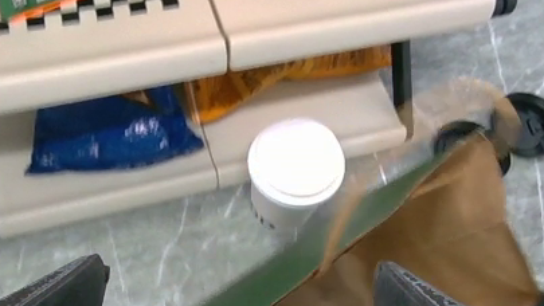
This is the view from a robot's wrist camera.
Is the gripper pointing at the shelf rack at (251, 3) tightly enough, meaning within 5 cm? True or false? False.
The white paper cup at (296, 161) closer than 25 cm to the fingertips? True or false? False.
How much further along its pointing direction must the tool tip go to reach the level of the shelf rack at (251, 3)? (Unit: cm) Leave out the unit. 29.7
